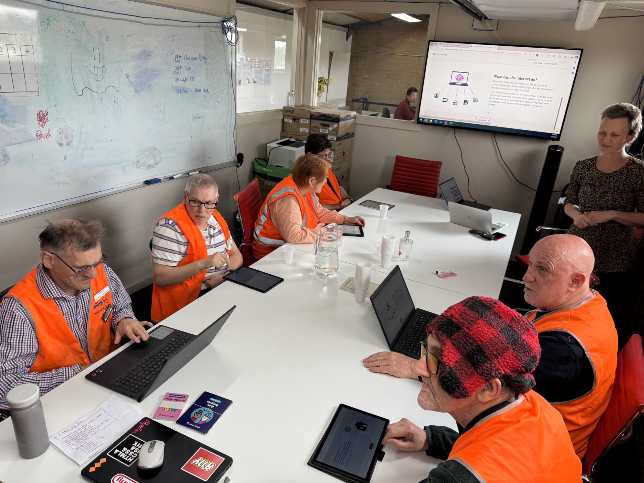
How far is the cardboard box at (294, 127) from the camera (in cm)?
508.6
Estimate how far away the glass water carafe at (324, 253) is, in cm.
244.3
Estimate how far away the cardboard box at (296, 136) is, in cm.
510.5
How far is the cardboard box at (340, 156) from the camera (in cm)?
512.9
